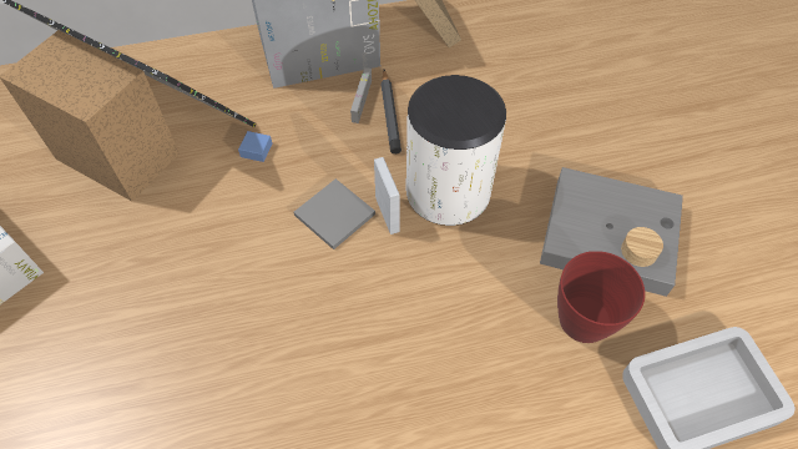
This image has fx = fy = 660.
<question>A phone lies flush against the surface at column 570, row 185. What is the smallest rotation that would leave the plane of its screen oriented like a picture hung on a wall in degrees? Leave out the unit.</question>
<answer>90</answer>
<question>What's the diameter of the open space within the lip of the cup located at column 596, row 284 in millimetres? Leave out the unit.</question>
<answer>57</answer>
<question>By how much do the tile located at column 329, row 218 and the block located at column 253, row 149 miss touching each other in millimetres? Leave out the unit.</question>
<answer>64</answer>
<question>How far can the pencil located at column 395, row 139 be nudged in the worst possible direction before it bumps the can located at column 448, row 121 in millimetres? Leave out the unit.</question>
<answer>23</answer>
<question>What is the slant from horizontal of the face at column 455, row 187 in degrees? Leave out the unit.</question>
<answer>90</answer>
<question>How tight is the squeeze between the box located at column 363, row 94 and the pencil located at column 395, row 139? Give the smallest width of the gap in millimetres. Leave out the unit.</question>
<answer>10</answer>
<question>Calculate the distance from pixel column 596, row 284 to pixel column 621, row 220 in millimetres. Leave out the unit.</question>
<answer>66</answer>
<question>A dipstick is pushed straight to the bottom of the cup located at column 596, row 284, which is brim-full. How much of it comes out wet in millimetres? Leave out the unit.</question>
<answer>53</answer>
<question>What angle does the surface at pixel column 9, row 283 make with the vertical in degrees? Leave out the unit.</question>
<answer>0</answer>
